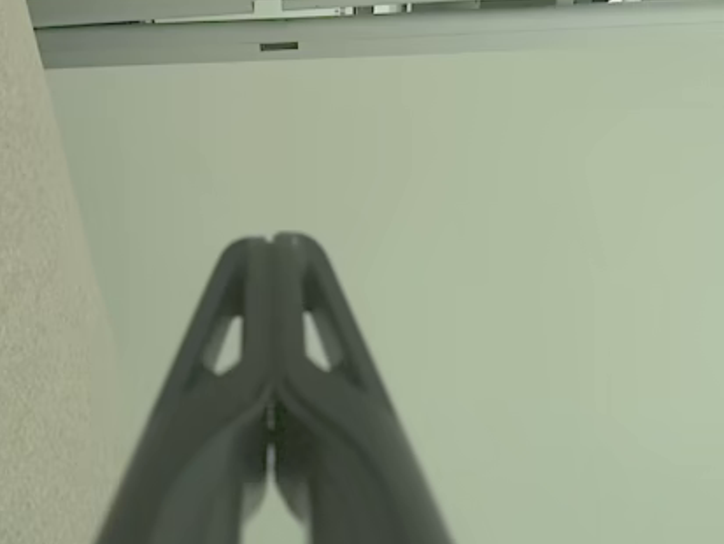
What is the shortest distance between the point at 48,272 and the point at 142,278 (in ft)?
1.640

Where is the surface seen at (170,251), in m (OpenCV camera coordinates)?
(-0.201, -0.022, 0.895)

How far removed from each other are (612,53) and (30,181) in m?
0.564

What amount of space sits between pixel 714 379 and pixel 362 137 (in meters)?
0.520

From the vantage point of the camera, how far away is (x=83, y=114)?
2.589 feet

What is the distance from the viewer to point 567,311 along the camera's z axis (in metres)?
0.972

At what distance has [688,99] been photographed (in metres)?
0.816

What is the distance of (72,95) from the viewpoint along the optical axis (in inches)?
30.49

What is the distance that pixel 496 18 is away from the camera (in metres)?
0.757

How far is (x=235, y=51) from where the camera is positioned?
760 mm

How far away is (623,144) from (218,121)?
1.255 ft

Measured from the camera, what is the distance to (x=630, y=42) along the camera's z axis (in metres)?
0.779

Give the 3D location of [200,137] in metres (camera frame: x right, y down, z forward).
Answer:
(-0.154, -0.131, 0.813)

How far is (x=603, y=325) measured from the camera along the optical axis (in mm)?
988

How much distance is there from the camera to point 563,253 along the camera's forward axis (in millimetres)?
925

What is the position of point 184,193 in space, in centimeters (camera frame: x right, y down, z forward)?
(-17.7, -8.0, 85.1)
